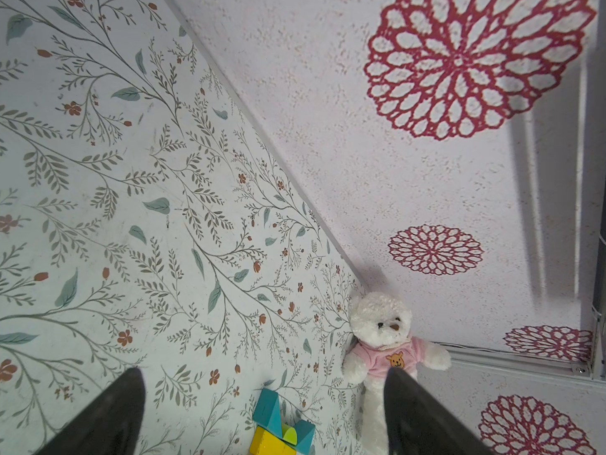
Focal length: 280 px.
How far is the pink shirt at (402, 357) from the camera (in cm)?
61.7
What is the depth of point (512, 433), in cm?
70.8
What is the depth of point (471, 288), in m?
0.632
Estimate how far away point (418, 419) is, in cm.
7.7
